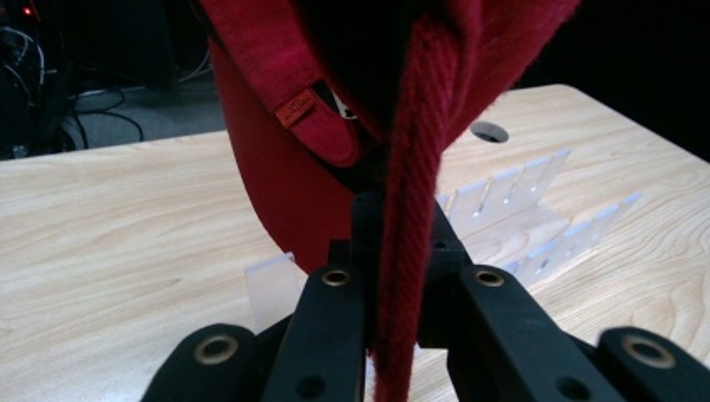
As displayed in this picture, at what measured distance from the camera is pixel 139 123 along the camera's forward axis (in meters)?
1.419

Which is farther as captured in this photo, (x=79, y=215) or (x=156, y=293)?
(x=79, y=215)

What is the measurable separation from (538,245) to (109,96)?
1.763 metres

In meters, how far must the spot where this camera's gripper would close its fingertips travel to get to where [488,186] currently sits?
0.190

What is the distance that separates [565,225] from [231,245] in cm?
30.3

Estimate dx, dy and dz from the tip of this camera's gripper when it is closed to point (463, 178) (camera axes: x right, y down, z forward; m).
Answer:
(0.102, -0.031, 0.266)

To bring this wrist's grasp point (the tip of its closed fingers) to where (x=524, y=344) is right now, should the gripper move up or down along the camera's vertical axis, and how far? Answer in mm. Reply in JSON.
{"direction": "down", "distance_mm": 16}

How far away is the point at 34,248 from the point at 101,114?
146.1 cm

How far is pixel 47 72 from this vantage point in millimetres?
1299

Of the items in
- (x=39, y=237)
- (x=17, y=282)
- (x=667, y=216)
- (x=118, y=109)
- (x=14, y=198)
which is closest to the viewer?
(x=17, y=282)

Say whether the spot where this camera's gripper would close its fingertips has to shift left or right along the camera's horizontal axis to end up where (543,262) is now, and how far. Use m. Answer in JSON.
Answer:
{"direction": "right", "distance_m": 0.122}

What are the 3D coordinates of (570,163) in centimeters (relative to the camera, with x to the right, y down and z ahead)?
(25.4, -4.7, 42.6)

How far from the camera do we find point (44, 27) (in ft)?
4.278

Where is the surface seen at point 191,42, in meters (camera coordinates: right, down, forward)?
(-0.723, -0.705, 1.575)

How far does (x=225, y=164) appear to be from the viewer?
1.134ft

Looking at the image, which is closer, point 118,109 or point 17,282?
point 17,282

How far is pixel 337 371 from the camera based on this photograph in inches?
2.00

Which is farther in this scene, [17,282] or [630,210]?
[630,210]

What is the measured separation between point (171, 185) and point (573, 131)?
49.2 centimetres

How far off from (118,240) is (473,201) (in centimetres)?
27.0

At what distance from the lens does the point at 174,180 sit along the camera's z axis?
32.3 cm

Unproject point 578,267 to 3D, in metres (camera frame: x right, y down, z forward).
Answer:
(0.190, 0.055, 0.307)

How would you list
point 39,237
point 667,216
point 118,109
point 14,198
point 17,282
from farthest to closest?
point 118,109 > point 667,216 > point 14,198 > point 39,237 > point 17,282

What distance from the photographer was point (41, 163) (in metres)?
0.316

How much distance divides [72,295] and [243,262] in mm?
108

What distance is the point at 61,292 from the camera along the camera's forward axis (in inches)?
9.21

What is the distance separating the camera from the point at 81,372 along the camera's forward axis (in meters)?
0.202
